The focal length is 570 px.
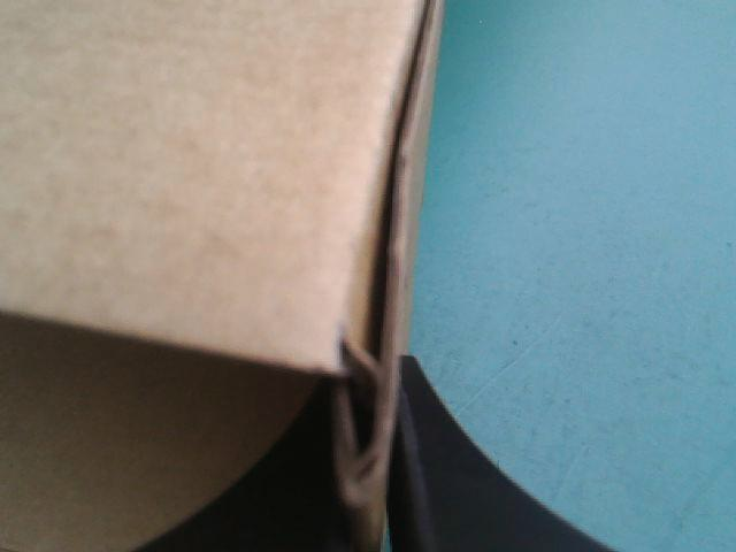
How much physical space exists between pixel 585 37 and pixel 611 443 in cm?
22.5

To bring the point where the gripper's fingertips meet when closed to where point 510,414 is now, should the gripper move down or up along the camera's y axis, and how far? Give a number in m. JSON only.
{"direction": "down", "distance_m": 0.036}

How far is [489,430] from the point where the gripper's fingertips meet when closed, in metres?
0.127

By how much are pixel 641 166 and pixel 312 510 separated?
0.909 feet

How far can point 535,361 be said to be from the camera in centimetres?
24.5

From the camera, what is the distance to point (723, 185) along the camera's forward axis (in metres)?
0.284

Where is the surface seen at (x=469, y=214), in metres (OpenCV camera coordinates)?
(0.051, -0.017, 0.280)

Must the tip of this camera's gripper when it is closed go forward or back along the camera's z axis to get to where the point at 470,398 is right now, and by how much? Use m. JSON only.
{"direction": "forward", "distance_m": 0.116}

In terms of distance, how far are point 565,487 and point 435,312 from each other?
0.086m

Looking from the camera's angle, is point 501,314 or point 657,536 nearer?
point 657,536

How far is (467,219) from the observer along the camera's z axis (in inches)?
10.98

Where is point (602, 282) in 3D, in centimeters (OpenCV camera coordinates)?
(10.8, 1.5, 26.2)

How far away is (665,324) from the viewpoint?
252 millimetres

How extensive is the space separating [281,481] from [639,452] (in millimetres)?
201

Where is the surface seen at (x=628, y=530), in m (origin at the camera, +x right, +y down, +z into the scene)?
(0.098, 0.105, 0.215)

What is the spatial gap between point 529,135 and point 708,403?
15.1 centimetres

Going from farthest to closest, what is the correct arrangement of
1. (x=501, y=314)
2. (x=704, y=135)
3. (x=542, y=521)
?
(x=704, y=135), (x=501, y=314), (x=542, y=521)

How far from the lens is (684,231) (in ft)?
0.898

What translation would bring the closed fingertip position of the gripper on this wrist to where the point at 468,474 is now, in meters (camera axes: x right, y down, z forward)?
(0.012, -0.002, -0.045)

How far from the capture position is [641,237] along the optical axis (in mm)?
272

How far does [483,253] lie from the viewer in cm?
27.0

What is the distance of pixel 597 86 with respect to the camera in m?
0.315

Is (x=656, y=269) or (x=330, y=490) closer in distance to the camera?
(x=330, y=490)

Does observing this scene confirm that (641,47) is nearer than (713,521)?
No

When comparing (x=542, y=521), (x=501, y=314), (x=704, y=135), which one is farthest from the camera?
(x=704, y=135)

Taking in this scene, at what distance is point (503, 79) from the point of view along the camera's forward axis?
12.60 inches

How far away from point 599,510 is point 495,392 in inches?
2.22
